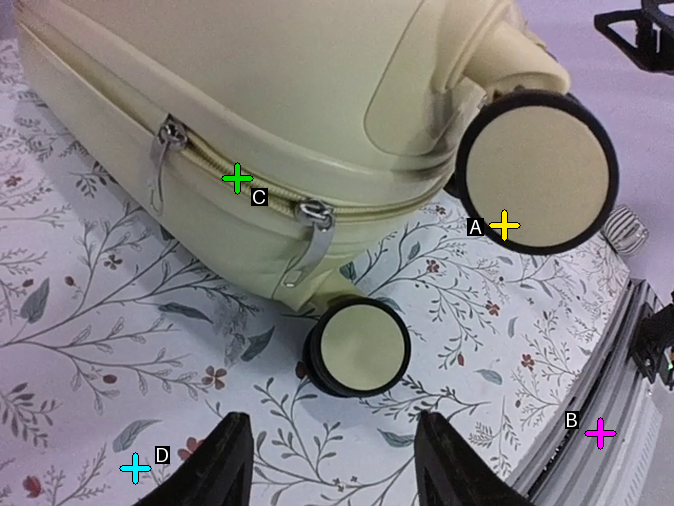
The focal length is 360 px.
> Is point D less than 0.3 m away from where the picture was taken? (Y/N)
Y
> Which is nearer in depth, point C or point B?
Point C, by the look of it.
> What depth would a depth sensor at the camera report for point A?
Roughly 0.108 m.
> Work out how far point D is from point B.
roughly 0.412 m
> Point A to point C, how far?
My estimate is 0.096 m.
